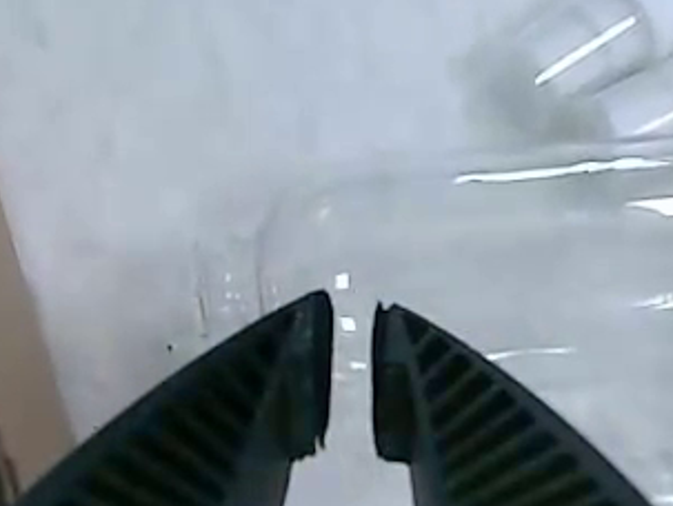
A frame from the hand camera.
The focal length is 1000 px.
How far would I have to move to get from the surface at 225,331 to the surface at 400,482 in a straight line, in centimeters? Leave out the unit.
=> 4
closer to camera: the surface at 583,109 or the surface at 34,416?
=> surface at 34,416
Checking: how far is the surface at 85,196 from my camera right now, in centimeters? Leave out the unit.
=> 21
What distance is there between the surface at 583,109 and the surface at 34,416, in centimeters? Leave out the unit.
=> 12
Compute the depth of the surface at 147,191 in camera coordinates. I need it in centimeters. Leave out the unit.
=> 21
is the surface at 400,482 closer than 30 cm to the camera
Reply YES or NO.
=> YES
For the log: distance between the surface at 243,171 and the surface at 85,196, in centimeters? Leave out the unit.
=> 3
